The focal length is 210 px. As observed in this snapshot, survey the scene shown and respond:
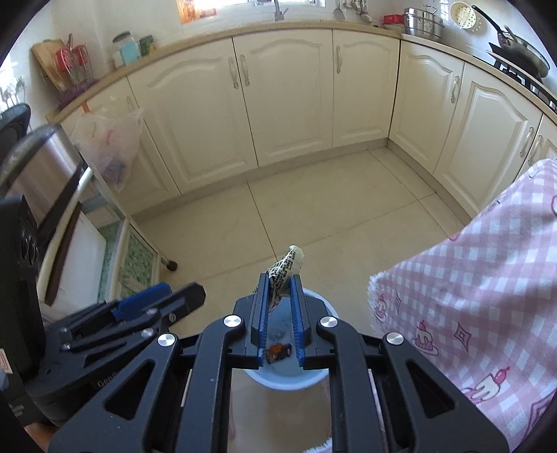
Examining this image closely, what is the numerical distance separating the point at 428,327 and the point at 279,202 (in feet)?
2.927

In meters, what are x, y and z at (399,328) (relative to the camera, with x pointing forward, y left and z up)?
(0.261, -0.183, -0.154)

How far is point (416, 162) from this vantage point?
103.3cm

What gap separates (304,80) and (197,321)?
42.63 inches

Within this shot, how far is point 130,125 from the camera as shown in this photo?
0.604 m

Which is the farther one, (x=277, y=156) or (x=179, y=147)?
(x=277, y=156)

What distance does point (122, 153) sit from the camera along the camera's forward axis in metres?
0.639

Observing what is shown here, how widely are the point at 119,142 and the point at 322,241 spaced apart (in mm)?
912

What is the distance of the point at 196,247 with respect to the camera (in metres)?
0.924

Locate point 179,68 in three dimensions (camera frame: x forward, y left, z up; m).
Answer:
(0.581, 0.371, 0.596)

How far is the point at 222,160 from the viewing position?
98.3 centimetres

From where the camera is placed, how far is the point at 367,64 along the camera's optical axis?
0.763 m

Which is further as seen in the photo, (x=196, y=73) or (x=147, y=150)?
(x=147, y=150)

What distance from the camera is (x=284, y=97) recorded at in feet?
2.697

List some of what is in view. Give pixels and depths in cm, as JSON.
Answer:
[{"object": "thin plastic bag", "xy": [111, 146], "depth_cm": 58.9}, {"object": "crumpled printed wrapper", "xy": [287, 267], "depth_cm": 12.5}]

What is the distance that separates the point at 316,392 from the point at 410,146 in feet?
4.213

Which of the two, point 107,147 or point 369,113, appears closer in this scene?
point 107,147

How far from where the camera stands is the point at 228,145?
92.9 cm
